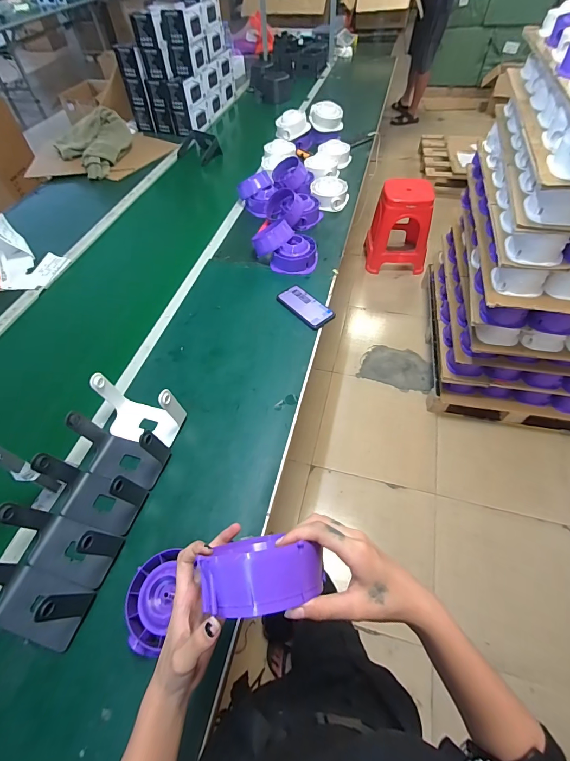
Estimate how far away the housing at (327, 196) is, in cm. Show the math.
Edge pixels: (311, 194), (349, 194)
True size across the view ≈ 13.3 cm
Size in pixels = 349 − 311 = 38 px
Focal length ≈ 350 px
Distance from the camera = focal length × true size / size in pixels = 350 × 13.3 / 38 = 122.5 cm
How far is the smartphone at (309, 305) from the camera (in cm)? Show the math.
Edge pixels: (285, 290), (326, 324)
True size across the view ≈ 14.1 cm
Size in pixels = √((326 − 285)² + (324 − 290)²) = 53 px
Distance from the camera = focal length × true size / size in pixels = 350 × 14.1 / 53 = 93.1 cm
